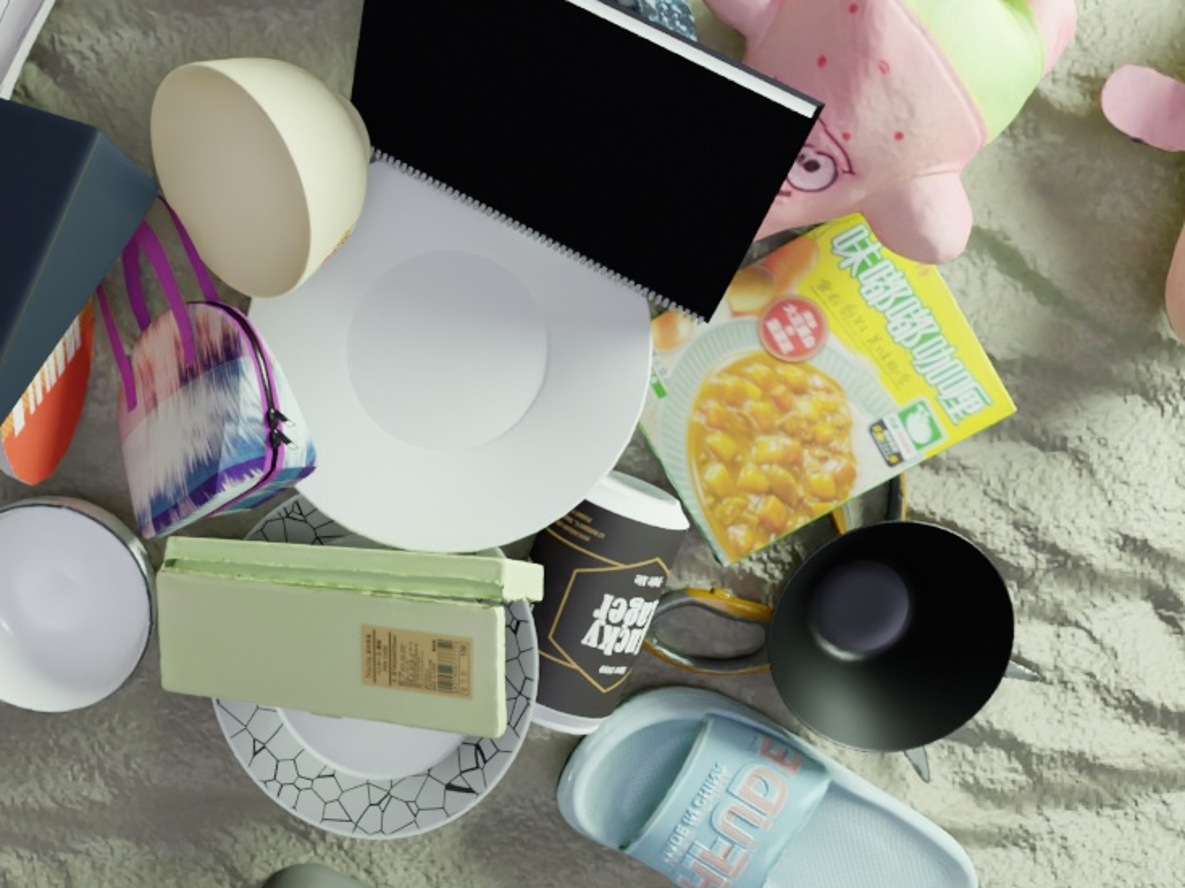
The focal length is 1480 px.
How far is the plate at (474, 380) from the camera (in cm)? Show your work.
Edges: (252, 303), (600, 480)
True size ≈ 20.0 cm
Size in pixels = √((600 - 252)² + (480 - 303)²) = 390 px
Distance = focal length · true size / size in pixels = 1480 · 20.0 / 390 = 75.9 cm
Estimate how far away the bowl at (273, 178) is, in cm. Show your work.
Edges: (259, 57), (261, 299)
True size ≈ 11.9 cm
Size in pixels = √((261 - 259)² + (299 - 57)²) = 242 px
Distance = focal length · true size / size in pixels = 1480 · 11.9 / 242 = 72.8 cm
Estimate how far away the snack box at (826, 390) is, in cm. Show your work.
Edges: (657, 459), (953, 297)
True size ≈ 17.4 cm
Size in pixels = √((953 - 657)² + (459 - 297)²) = 337 px
Distance = focal length · true size / size in pixels = 1480 · 17.4 / 337 = 76.4 cm
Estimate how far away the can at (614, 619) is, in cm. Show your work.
Edges: (638, 477), (539, 726)
True size ≈ 14.0 cm
Size in pixels = √((638 - 539)² + (726 - 477)²) = 268 px
Distance = focal length · true size / size in pixels = 1480 · 14.0 / 268 = 77.3 cm
